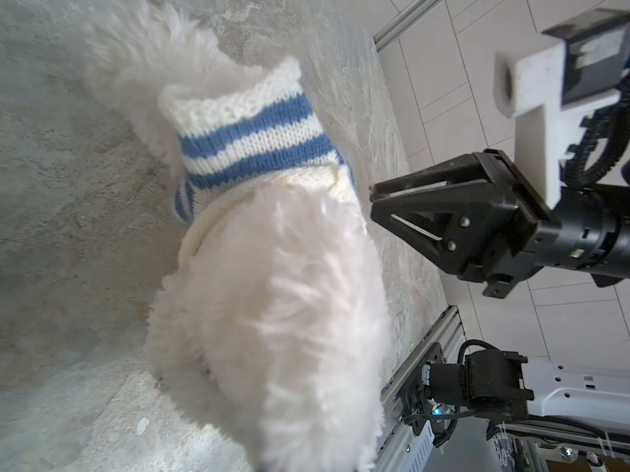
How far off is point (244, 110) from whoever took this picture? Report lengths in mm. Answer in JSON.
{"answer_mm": 94}

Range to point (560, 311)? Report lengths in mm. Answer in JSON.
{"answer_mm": 619}

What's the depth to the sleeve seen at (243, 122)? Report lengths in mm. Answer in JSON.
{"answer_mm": 95}

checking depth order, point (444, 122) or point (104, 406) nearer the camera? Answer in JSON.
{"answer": "point (104, 406)"}

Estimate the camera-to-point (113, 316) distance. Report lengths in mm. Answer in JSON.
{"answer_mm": 173}

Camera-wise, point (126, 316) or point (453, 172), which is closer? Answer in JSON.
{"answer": "point (126, 316)"}

